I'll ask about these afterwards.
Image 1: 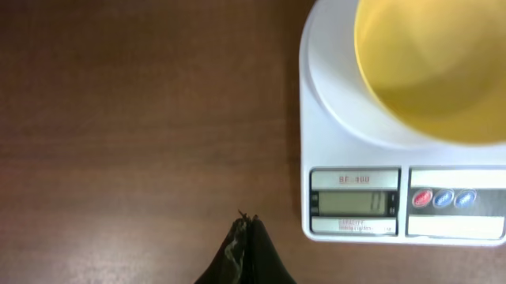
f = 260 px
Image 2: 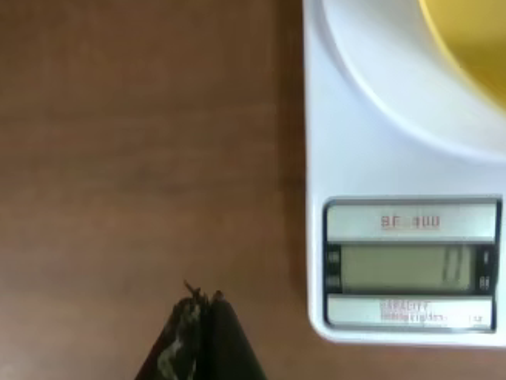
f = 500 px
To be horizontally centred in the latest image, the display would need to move left.
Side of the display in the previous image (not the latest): right.
